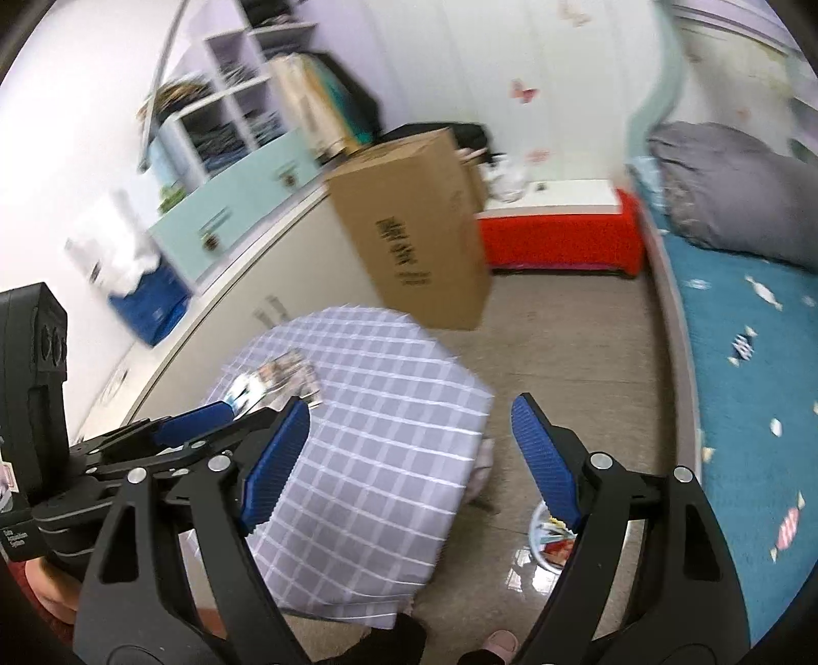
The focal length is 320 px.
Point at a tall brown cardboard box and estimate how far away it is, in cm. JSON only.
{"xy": [402, 199], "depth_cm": 106.6}
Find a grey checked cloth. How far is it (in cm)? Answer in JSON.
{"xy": [356, 532], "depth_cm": 30.3}
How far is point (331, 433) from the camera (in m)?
0.423
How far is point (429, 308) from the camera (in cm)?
143.2
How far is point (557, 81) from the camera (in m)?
1.042
